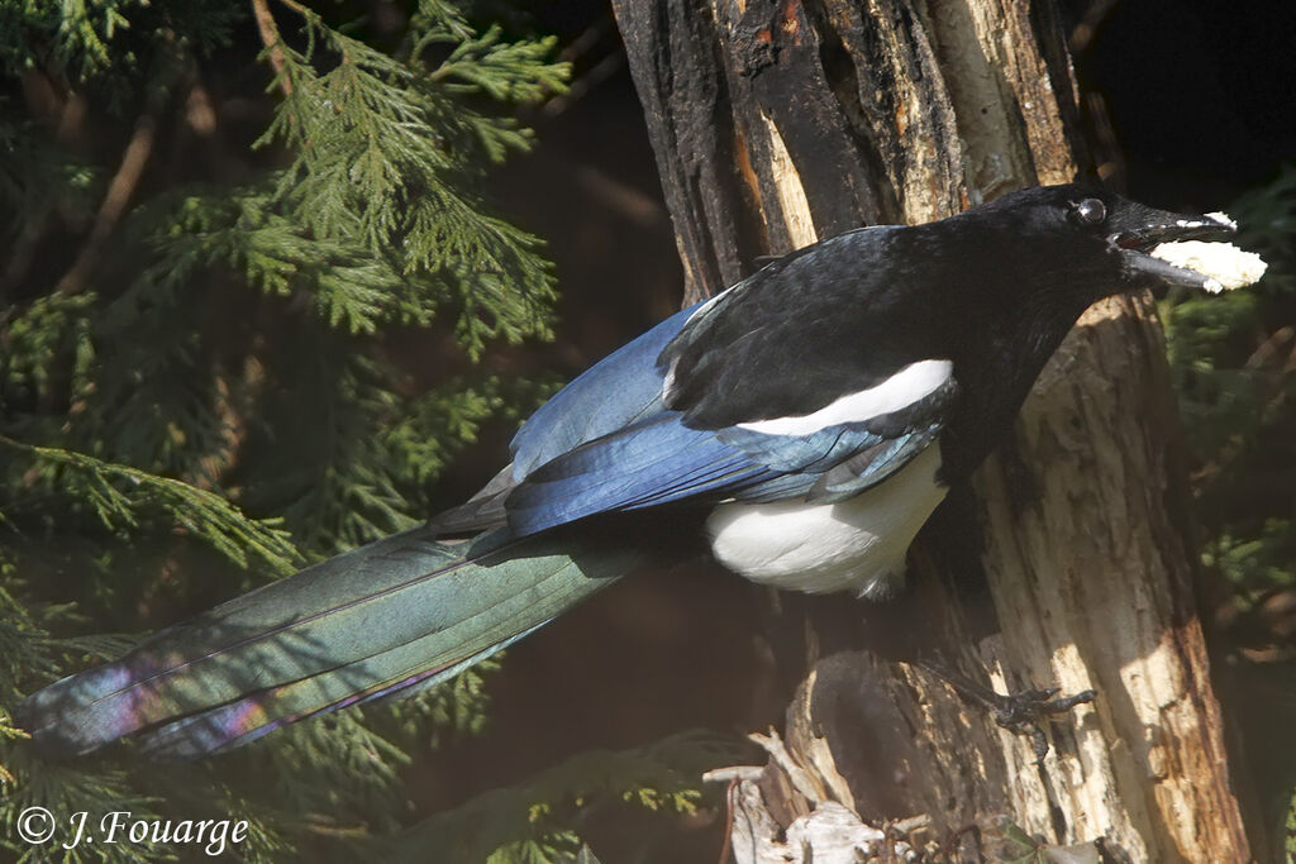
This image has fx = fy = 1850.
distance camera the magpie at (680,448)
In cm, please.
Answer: 61.7 cm
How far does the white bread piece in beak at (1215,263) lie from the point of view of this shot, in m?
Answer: 0.605 m
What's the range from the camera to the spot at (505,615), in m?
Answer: 0.632 m
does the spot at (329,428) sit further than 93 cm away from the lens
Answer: no
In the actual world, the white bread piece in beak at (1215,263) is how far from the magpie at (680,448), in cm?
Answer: 18.6 cm
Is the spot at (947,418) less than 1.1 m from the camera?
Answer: yes
